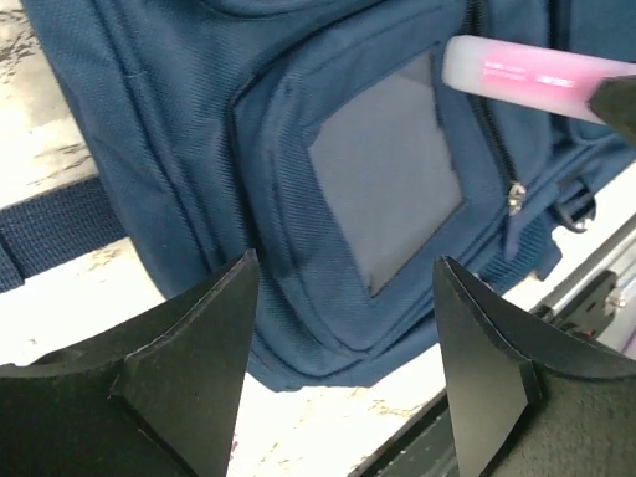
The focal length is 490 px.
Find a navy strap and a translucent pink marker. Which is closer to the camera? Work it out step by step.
Navy strap: pixel (21, 241), depth ≈ 16.3 cm
Translucent pink marker: pixel (554, 81), depth ≈ 18.6 cm
Compare the depths: 16.3 < 18.6
Answer: navy strap
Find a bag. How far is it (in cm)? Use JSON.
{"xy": [242, 49], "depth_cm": 13.4}
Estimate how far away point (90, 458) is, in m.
0.061
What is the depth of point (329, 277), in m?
0.171
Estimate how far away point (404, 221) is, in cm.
20.5
